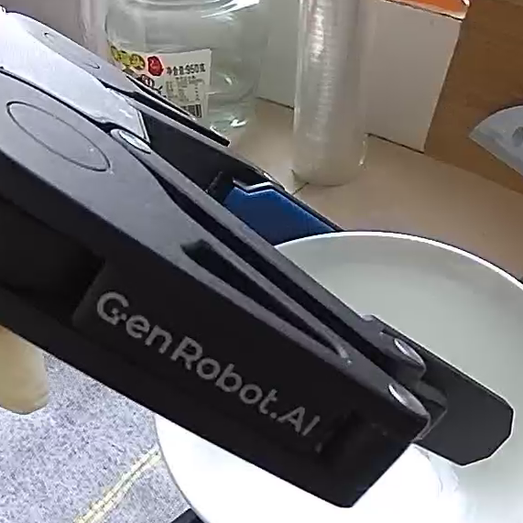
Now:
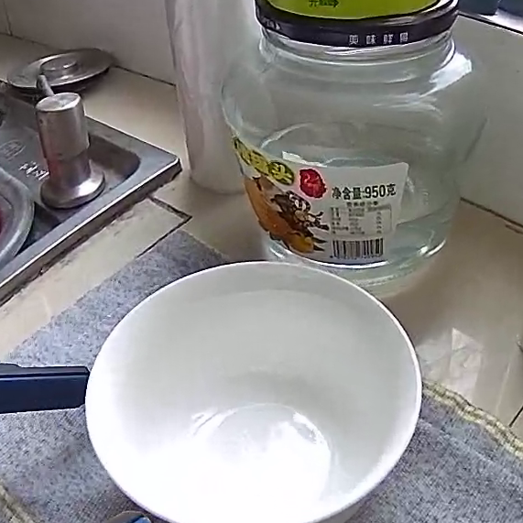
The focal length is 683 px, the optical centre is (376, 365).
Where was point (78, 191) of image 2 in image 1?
hidden
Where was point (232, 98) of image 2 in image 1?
[111, 27]
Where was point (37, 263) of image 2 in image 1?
out of view
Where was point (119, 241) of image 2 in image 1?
hidden
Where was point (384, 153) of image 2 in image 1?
[198, 46]
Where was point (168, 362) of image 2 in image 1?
hidden
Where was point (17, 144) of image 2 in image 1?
out of view
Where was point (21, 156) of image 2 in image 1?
out of view
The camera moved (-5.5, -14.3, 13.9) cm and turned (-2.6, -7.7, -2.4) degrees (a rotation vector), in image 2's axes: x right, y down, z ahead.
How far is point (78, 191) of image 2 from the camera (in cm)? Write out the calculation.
Same point in image 1: hidden, so can't triangulate
Depth by eye ~ 37.2 cm
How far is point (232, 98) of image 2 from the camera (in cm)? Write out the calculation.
Same point in image 1: (111, 27)
Lens distortion: too large to triangulate
Depth by eye ~ 27.2 cm
